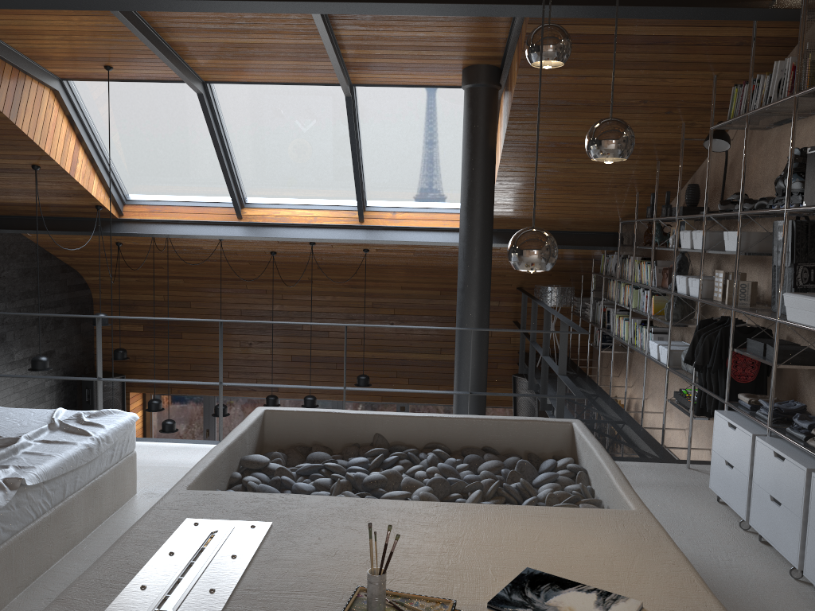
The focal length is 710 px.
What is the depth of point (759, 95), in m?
4.239
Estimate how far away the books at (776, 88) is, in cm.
402.9
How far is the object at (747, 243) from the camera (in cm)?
437.5
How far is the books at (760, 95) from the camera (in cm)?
434.5
